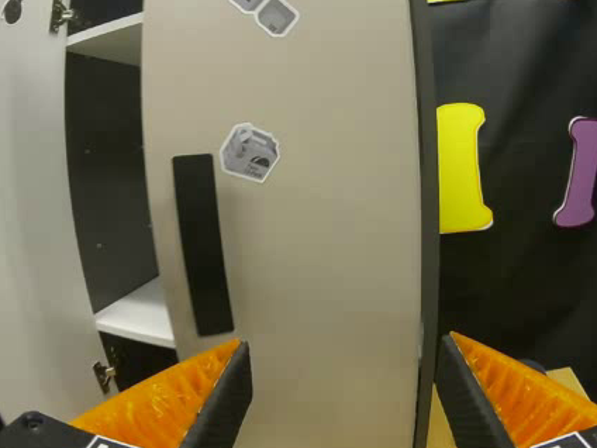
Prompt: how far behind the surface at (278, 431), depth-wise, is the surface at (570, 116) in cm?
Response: 36.8 cm

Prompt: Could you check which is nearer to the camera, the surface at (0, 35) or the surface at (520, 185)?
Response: the surface at (0, 35)

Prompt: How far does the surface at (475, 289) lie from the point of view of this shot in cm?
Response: 91.7 cm

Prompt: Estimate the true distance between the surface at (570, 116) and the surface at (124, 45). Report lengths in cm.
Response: 88.0 cm

